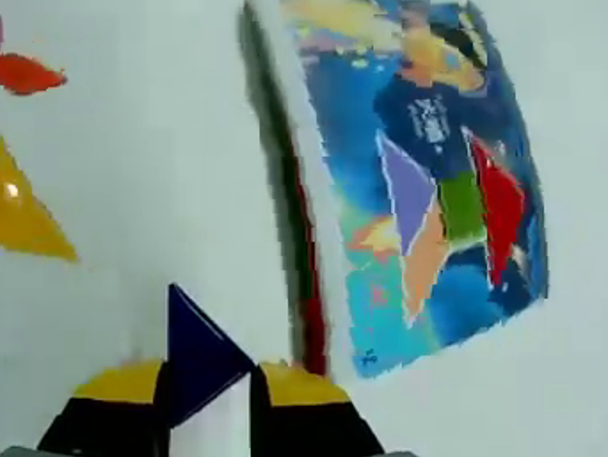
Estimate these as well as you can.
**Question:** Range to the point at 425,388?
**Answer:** 19.8cm.

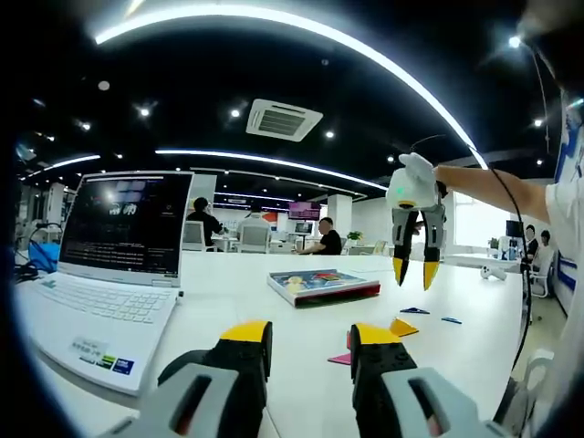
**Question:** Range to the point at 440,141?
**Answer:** 239.1cm.

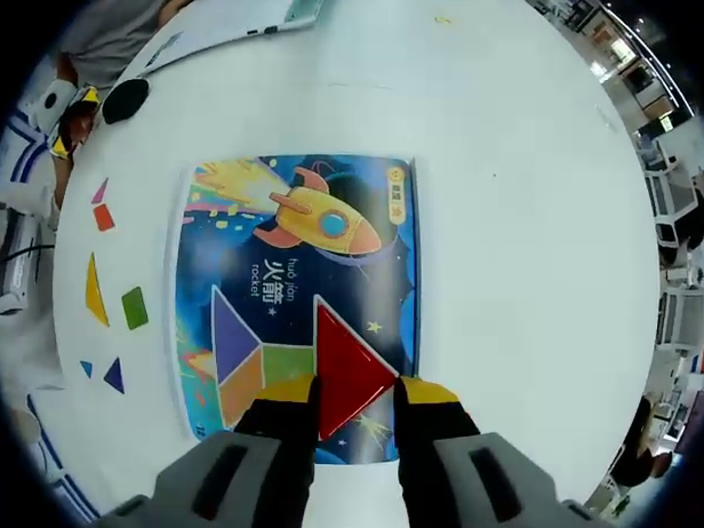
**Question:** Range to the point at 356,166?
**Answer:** 14.2cm.

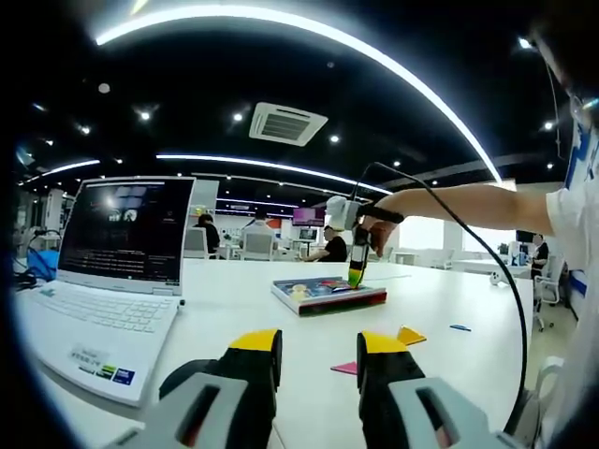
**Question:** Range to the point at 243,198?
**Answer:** 450.3cm.

